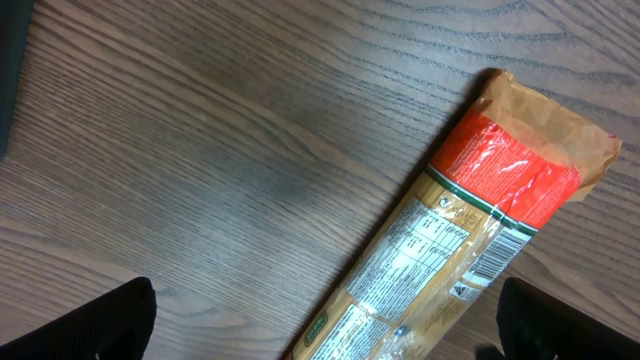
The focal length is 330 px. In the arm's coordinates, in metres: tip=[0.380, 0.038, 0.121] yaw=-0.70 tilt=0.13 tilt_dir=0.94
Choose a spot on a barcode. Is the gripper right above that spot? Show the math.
Barcode: at (507, 244)
Spot straight below the gripper: (320, 168)
Error right in the image ≈ 0.117 m
Error up in the image ≈ -0.038 m
Image right, in the arm's axes = (cos(yaw), sin(yaw)) = (cos(-0.70), sin(-0.70)) = (0.765, -0.644)
Image up, in the arm's axes = (-sin(yaw), cos(yaw)) = (0.644, 0.765)
Move = error right × image right + error up × image up = 0.117 × (0.765, -0.644) + (-0.038) × (0.644, 0.765) = (0.065, -0.104) m
New position = tip + move = (0.380, 0.038) + (0.065, -0.104) = (0.445, -0.066) m
Length of the move = √(0.065² + (-0.104)²) = 0.123 m
Lined up (within 0.02 m)? 0.123 ≥ 0.02, so no
